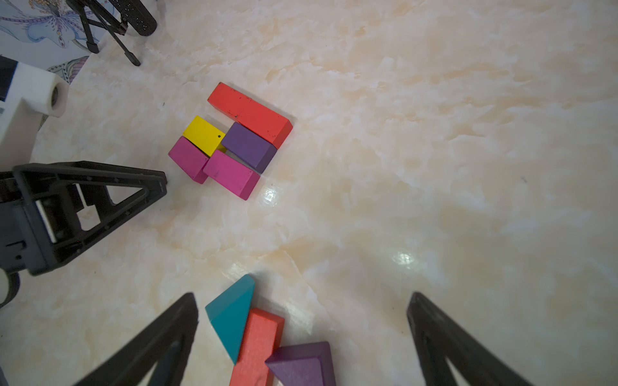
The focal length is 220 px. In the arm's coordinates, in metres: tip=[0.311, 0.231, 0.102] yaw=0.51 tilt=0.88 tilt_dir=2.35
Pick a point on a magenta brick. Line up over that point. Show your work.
Magenta brick: pixel (224, 169)
Spot straight below the gripper: (336, 293)
Offset right in the picture ≈ -0.111 m
Offset up in the picture ≈ 0.110 m
Picture right, in the arm's axes = (cos(yaw), sin(yaw)) = (cos(0.51), sin(0.51)) = (0.873, 0.488)
Picture up, in the arm's axes = (-sin(yaw), cos(yaw)) = (-0.488, 0.873)
Move = offset right × picture right + offset up × picture up = -0.111 × (0.873, 0.488) + 0.110 × (-0.488, 0.873) = (-0.151, 0.042) m
Target = tip + move = (0.311, 0.231) + (-0.151, 0.042) = (0.160, 0.273) m
Distance to move = √((-0.151)² + 0.042²) = 0.157 m
Lined up already (within 0.02 m)? 0.157 ≥ 0.02, so no
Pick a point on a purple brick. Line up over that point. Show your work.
Purple brick: pixel (243, 142)
Spot straight below the gripper: (336, 293)
Offset right in the picture ≈ -0.091 m
Offset up in the picture ≈ 0.137 m
Picture right, in the arm's axes = (cos(yaw), sin(yaw)) = (cos(0.51), sin(0.51)) = (0.873, 0.488)
Picture up, in the arm's axes = (-sin(yaw), cos(yaw)) = (-0.488, 0.873)
Move = offset right × picture right + offset up × picture up = -0.091 × (0.873, 0.488) + 0.137 × (-0.488, 0.873) = (-0.146, 0.075) m
Target = tip + move = (0.311, 0.231) + (-0.146, 0.075) = (0.165, 0.306) m
Distance to move = √((-0.146)² + 0.075²) = 0.164 m
Lined up already (within 0.02 m)? 0.164 ≥ 0.02, so no
